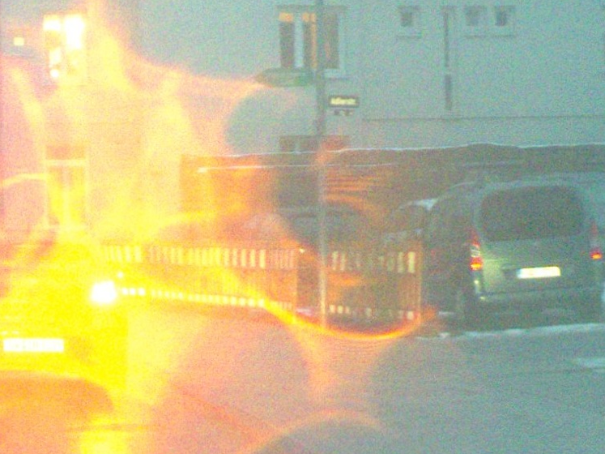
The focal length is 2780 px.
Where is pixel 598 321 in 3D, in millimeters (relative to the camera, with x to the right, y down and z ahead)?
(3678, 1167, 34449)

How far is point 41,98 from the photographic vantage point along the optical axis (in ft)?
182

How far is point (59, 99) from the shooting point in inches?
2184

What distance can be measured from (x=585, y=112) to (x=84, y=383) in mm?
34876

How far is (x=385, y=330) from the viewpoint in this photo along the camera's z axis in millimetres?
33814

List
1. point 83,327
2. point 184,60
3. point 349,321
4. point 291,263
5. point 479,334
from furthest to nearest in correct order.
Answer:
point 184,60 → point 291,263 → point 349,321 → point 479,334 → point 83,327

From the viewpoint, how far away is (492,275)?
33.9m

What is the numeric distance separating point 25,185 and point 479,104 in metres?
13.3

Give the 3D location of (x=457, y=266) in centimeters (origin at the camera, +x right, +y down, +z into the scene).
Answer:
(188, 47, 3378)

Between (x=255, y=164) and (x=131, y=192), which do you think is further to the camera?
(x=131, y=192)

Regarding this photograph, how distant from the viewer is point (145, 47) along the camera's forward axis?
55748 millimetres

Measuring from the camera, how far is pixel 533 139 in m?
57.0

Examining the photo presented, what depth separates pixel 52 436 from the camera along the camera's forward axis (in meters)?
23.3

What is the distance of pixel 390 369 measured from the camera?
33220mm

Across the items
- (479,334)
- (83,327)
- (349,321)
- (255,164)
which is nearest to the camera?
(83,327)

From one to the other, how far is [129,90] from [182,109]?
1.25 meters

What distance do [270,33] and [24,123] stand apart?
36.9ft

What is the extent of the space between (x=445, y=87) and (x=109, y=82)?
688cm

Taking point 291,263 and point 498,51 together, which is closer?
point 291,263

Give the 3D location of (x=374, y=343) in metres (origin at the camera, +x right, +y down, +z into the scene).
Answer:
(0.86, 1.39, 33.39)

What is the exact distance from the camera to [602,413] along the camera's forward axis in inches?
785

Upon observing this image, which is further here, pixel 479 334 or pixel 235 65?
pixel 235 65

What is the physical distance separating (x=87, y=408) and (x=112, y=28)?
32.9 metres
